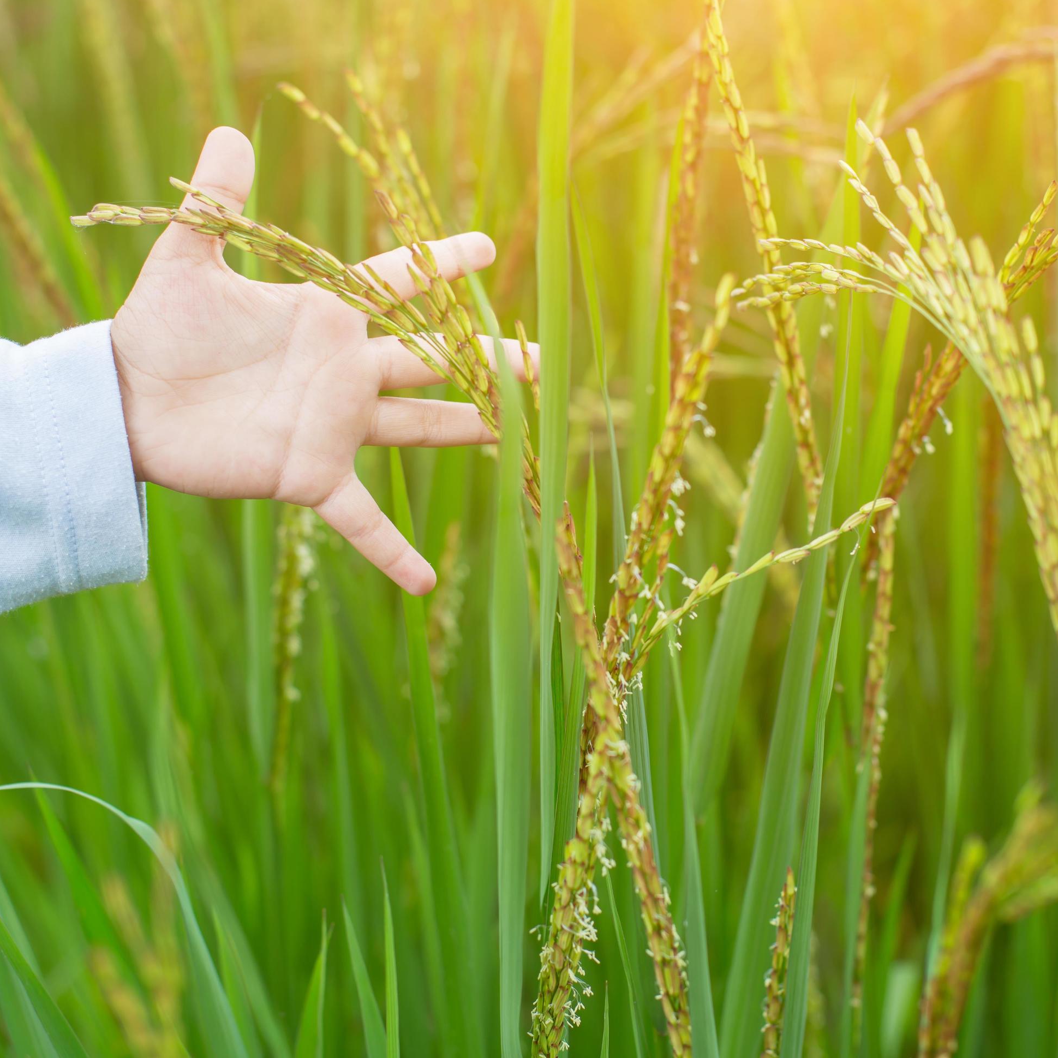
**Question:** Quick one: depth of the sleeve cuff?
**Answer:** 0.356 meters

**Question:** how far away is point <335, 376> from the camera in this shot
**Answer:** 0.358 meters

**Question:** Distance, the sleeve cuff at <88, 459> to point <72, 409>?
**Answer:** 0.016 meters

**Question:** Tell me the distance from the viewpoint to point <135, 449>.
**Answer:** 0.366 meters

**Question:** Tell me the distance between the camera and point <72, 409>.
**Answer:** 0.354 meters

**Question:** please estimate depth for point <155, 370>
**Answer:** 0.361 meters

